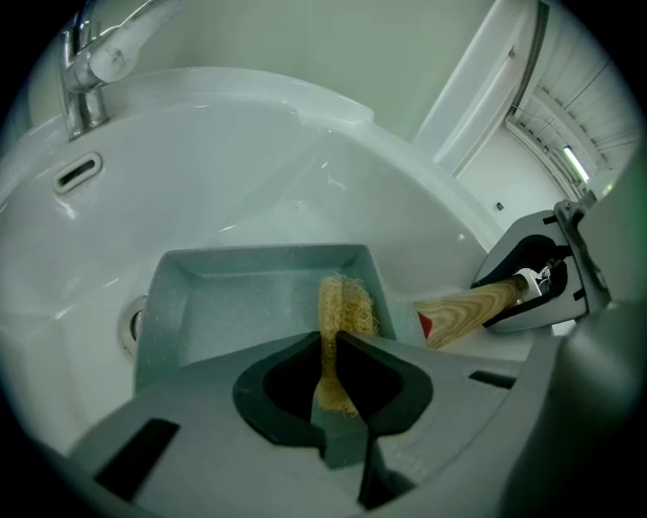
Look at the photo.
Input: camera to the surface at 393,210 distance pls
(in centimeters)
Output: 17.6
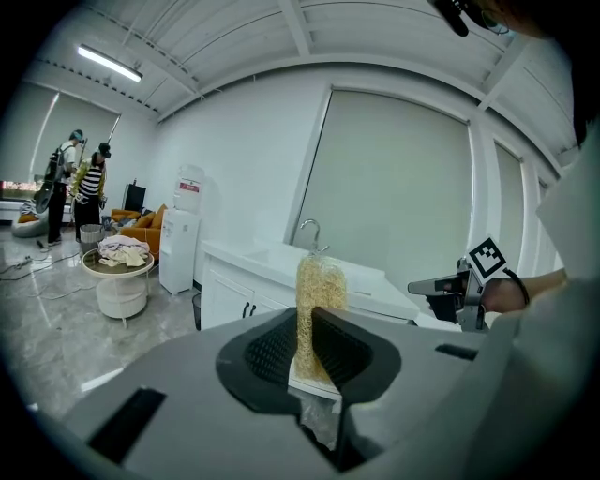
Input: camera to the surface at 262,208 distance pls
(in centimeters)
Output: 114.8
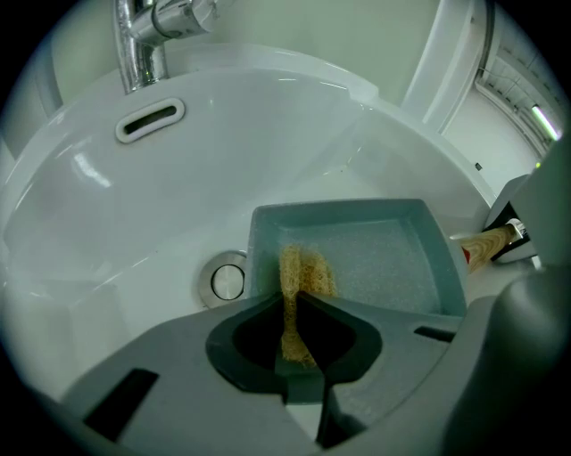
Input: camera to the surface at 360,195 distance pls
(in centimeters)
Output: 19.3
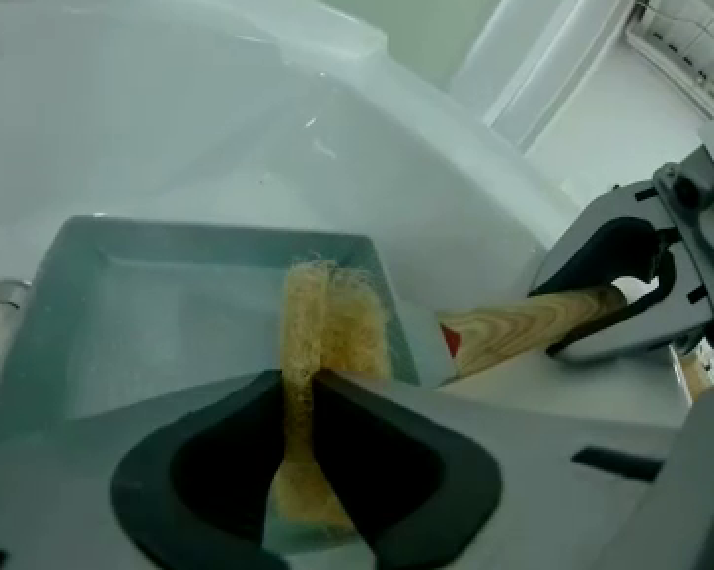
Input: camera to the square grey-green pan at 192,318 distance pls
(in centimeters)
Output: 16.0
